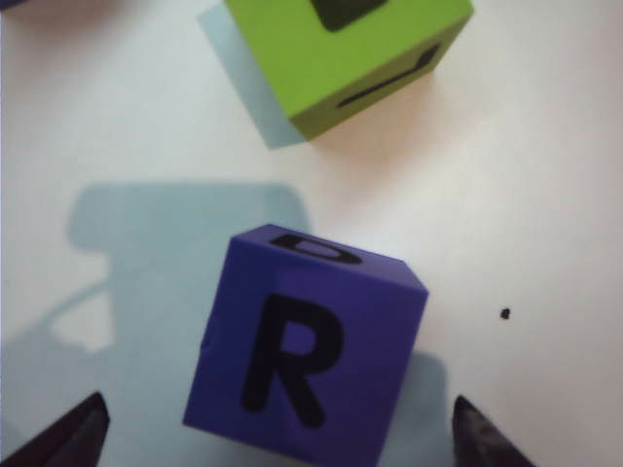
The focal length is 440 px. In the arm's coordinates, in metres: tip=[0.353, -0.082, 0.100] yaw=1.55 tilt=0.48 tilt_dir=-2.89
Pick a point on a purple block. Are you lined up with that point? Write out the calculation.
Purple block: at (307, 344)
Spot straight below the gripper: (294, 377)
Offset right in the image ≈ 0.003 m
Offset up in the image ≈ 0.009 m
Image right, in the arm's axes = (cos(yaw), sin(yaw)) = (cos(1.55), sin(1.55)) = (0.021, 1.000)
Image up, in the arm's axes = (-sin(yaw), cos(yaw)) = (-1.000, 0.021)
Move = offset right × image right + offset up × image up = 0.003 × (0.021, 1.000) + 0.009 × (-1.000, 0.021) = (-0.009, 0.003) m
Target = tip + move = (0.353, -0.082) + (-0.009, 0.003) = (0.344, -0.079) m
Distance to move = √((-0.009)² + 0.003²) = 0.009 m
Lined up (within 0.02 m)? 0.009 < 0.02, so yes
